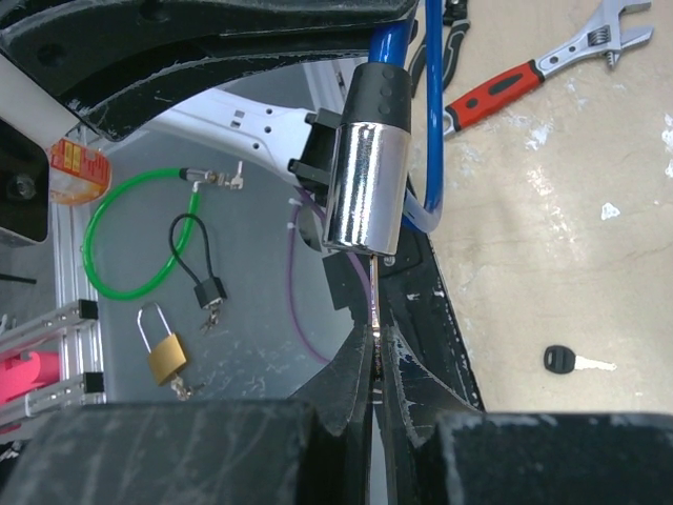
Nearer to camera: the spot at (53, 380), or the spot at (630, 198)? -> The spot at (630, 198)
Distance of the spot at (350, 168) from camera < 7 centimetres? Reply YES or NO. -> NO
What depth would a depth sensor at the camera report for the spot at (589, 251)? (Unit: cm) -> 42 centimetres
